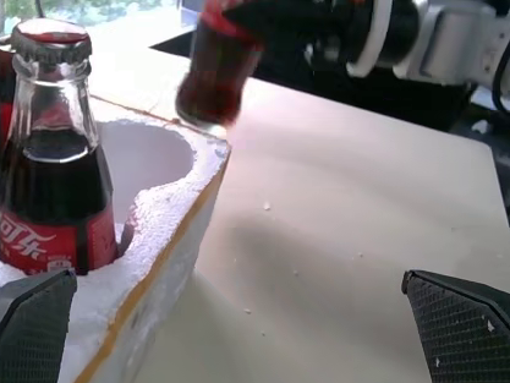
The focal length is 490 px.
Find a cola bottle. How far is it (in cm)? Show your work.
Pixel: (56, 225)
Opposite edges: (5, 146), (100, 146)
Size in pixels = 100 - 5 = 95 px
Actual size ≈ 3.7 cm
Distance = focal length * actual size / size in pixels = 490 * 3.7 / 95 = 19.1 cm
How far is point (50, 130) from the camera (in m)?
0.179
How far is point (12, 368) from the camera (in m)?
0.070
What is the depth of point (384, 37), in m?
0.318
